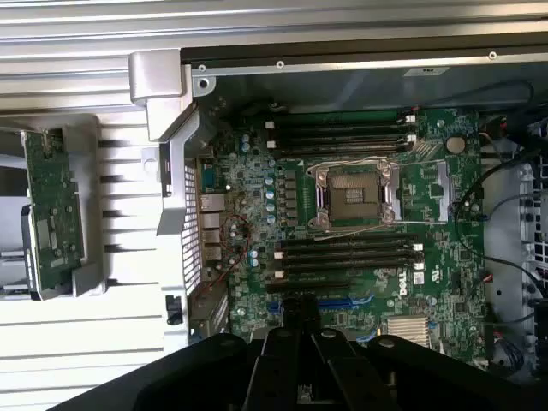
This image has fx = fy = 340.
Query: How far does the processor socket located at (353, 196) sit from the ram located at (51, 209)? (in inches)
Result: ~11.9 inches
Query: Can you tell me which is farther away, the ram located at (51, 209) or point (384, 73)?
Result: the ram located at (51, 209)
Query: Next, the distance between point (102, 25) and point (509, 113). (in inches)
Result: ~18.0 inches
